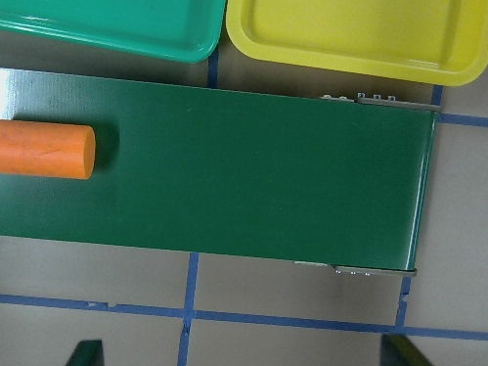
### How should I move, left or right, to get my gripper in line with the orange cylinder @ x=22, y=148? Reply in plain English.
With the gripper as reference, the orange cylinder @ x=22, y=148 sits to the left.

### distance camera the orange cylinder @ x=22, y=148
Reply in plain English.
From where the picture was taken, the orange cylinder @ x=22, y=148 is about 37.8 cm away.

